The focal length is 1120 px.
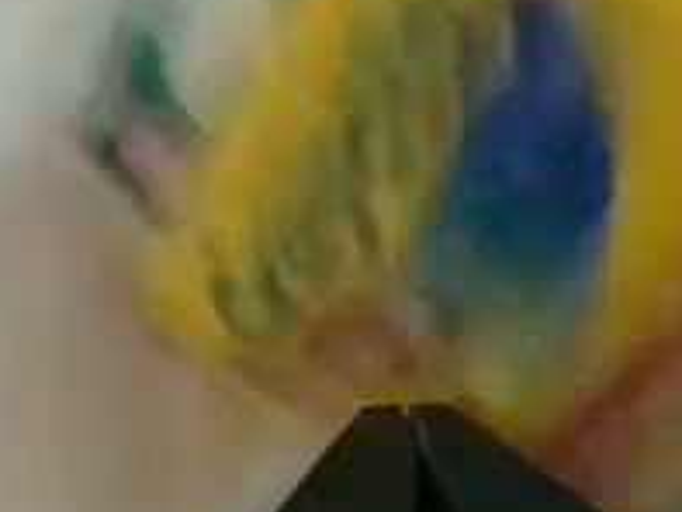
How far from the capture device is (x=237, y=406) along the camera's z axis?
0.12 meters

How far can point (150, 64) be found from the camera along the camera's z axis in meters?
0.15

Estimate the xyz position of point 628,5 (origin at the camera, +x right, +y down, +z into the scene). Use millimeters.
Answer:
(30, -26, 118)

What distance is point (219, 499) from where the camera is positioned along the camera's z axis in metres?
0.12

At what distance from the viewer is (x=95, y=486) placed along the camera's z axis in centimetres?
11.4

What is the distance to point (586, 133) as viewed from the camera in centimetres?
11.8

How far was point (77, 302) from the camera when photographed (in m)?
0.12

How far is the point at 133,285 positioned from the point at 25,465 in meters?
0.03

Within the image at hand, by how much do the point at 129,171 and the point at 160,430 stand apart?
0.113 feet

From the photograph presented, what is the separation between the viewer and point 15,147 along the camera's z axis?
0.13 meters

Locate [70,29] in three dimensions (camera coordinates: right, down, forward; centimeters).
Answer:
(-3.5, -3.0, 14.6)

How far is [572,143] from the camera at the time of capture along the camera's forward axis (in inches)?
4.65

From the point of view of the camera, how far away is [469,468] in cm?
9.0

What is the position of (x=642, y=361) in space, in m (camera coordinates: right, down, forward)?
(0.031, 0.011, 0.118)
